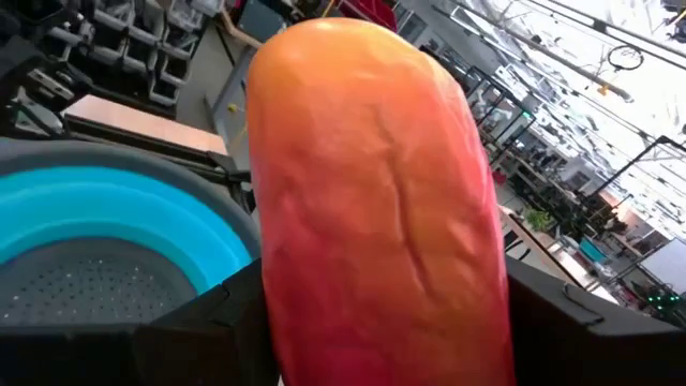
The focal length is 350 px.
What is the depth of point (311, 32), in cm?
7.0
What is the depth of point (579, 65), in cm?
373.5
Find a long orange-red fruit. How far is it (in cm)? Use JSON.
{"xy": [384, 262], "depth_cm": 6.2}
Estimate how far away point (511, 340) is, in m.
0.08
